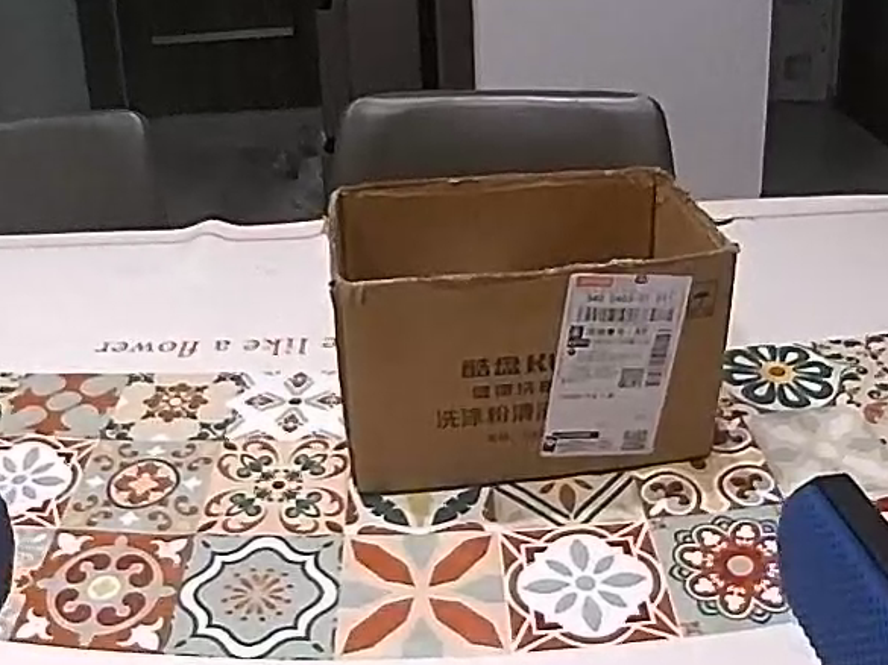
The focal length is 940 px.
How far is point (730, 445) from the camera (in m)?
0.58
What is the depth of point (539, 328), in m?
0.52
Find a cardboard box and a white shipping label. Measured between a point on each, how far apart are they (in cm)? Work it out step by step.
Cardboard box: at (527, 325), depth ≈ 52.1 cm
White shipping label: at (620, 333), depth ≈ 52.7 cm
Offset in the image plane ≈ 5.6 cm
Depth offset = 52.7 - 52.1 = 0.6 cm
Distance = sqrt(offset in the image plane^2 + depth offset^2) = sqrt(5.6^2 + 0.6^2) = 5.6 cm
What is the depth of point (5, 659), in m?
0.44
